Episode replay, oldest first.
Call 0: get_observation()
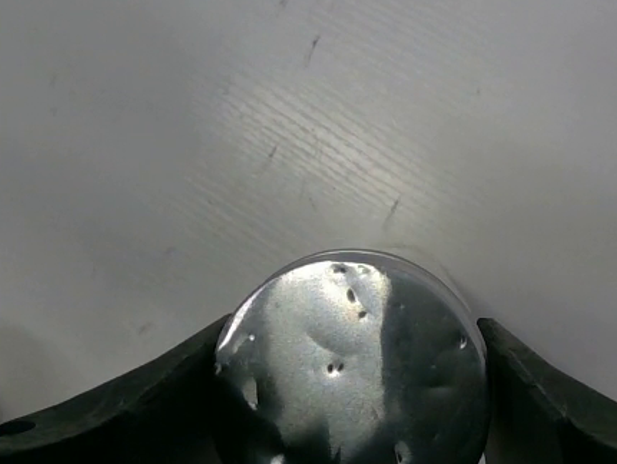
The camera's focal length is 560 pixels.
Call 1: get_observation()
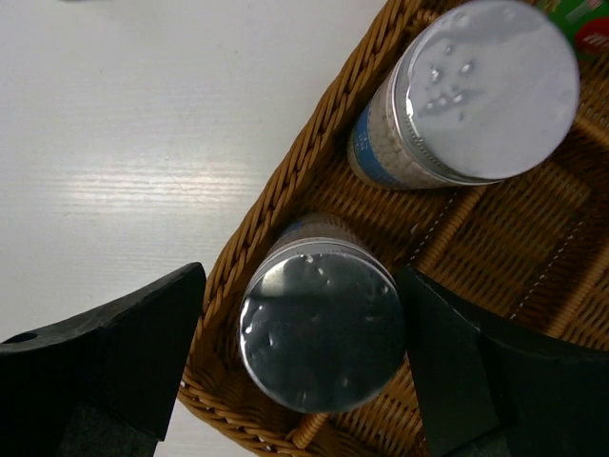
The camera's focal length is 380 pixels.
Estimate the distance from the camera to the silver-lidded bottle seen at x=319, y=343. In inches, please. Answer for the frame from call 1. 4.5
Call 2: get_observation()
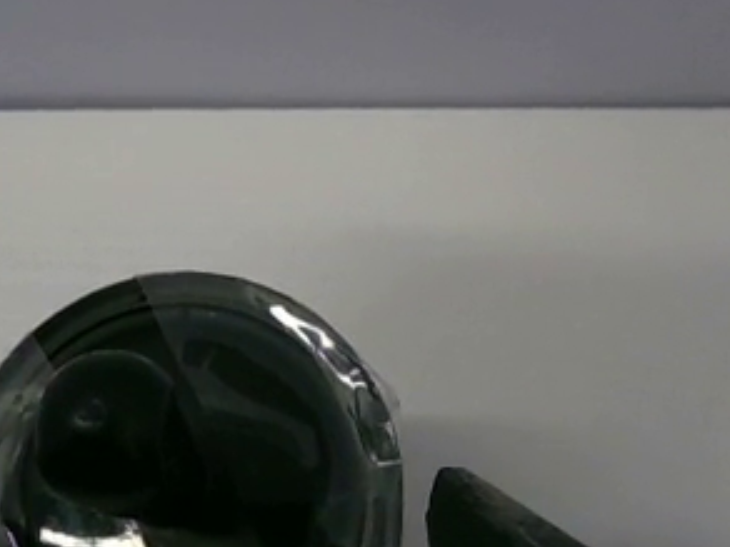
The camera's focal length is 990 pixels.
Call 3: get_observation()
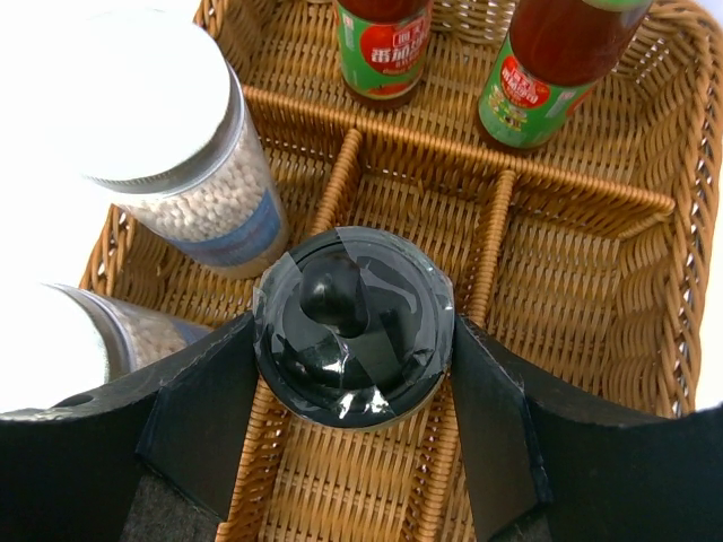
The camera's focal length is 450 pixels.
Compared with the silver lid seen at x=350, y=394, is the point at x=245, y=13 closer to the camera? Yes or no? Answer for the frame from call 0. No
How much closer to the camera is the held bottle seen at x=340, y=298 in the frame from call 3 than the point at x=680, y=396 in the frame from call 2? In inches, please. 5.6
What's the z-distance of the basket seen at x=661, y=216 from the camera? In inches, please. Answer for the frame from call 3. 9.1
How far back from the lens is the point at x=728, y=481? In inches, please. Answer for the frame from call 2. 9.1
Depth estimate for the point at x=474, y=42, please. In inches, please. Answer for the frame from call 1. 4.5
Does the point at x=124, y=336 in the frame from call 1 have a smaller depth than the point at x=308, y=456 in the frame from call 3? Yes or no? Yes
